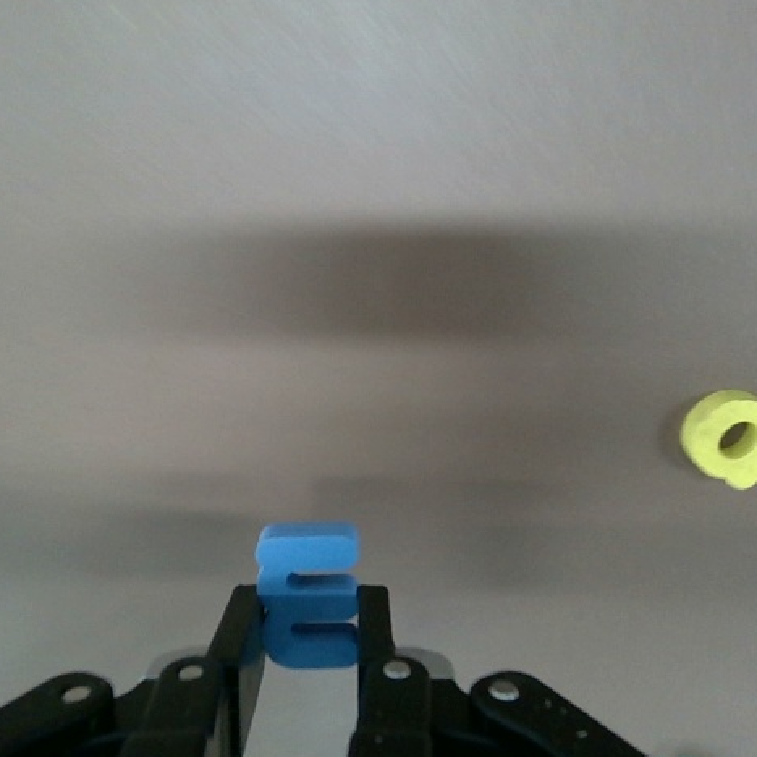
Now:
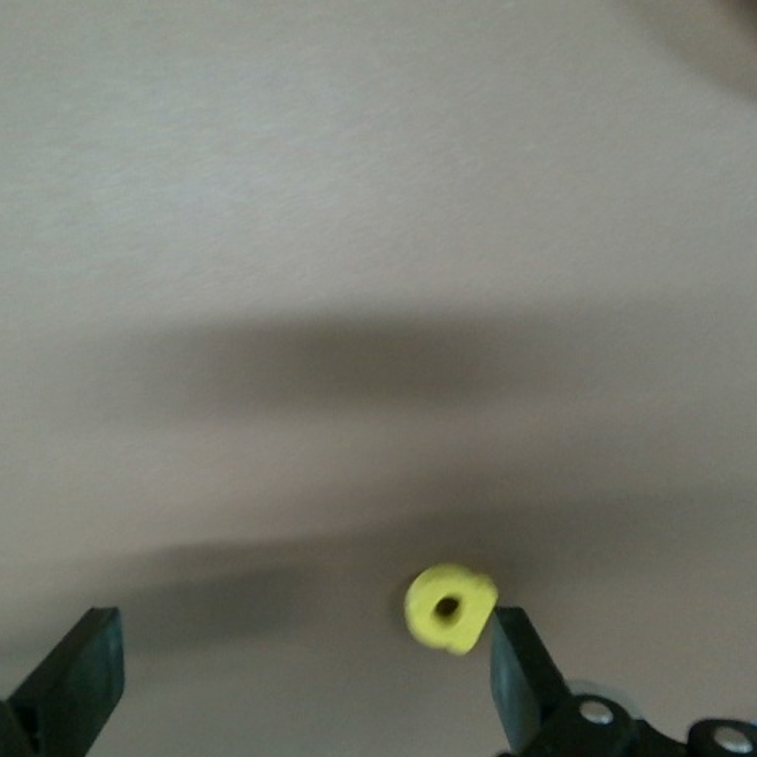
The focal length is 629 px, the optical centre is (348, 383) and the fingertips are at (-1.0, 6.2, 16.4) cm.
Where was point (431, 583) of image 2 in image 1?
[713, 415]
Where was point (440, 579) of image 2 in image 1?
[724, 411]
